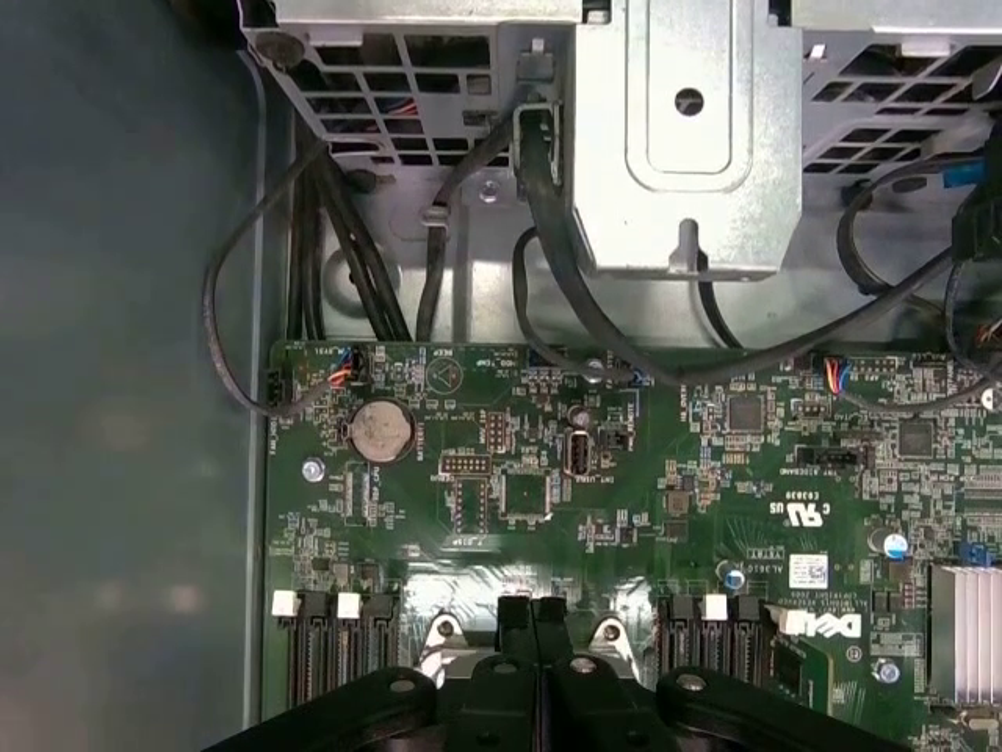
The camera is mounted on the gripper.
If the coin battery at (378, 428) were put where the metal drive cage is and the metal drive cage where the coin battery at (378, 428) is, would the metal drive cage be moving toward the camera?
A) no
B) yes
A)

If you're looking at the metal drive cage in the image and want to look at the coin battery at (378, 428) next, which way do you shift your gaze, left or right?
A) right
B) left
B)

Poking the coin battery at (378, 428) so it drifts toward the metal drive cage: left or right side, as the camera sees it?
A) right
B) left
B)

